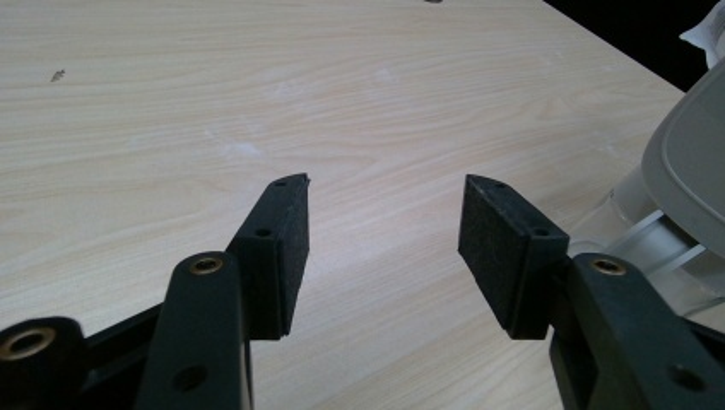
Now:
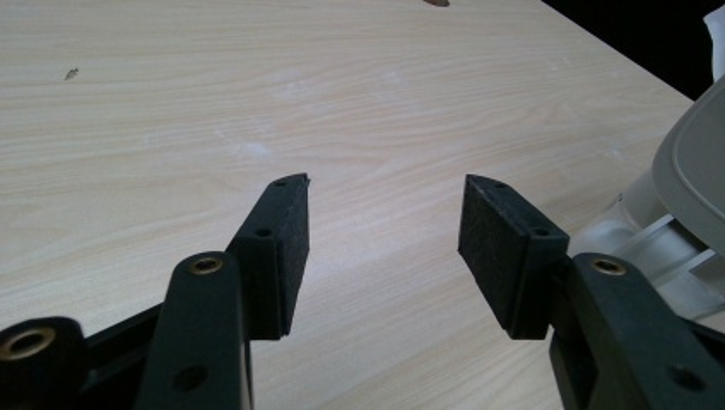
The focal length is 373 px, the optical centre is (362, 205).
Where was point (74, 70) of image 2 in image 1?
[60, 72]
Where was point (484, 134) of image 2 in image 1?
[477, 130]
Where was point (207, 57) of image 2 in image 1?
[197, 57]
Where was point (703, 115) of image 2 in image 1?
[694, 107]
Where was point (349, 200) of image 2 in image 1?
[341, 200]
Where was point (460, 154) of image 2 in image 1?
[453, 151]
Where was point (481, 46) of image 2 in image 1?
[474, 43]
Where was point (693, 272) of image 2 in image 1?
[684, 268]
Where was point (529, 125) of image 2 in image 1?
[522, 121]
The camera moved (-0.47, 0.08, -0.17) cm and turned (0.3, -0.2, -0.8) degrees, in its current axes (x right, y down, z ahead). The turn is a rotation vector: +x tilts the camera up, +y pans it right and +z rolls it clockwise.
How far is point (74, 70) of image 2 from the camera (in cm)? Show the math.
Same point in image 1: (60, 72)
Lens distortion: small
With the camera's turn undone = (60, 72) rotated by (-0.3, 0.2, 0.8) degrees = (65, 70)
Disparity in x = 65 - 74 = -9 px, too small to triangulate
Depth ≈ 26.9 cm
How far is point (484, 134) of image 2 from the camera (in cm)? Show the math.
Same point in image 1: (477, 130)
Lens distortion: small
With the camera's turn undone = (477, 130) rotated by (-0.3, 0.2, 0.8) degrees = (479, 134)
Disparity in x = 479 - 484 = -5 px, too small to triangulate
Depth ≈ 33.6 cm
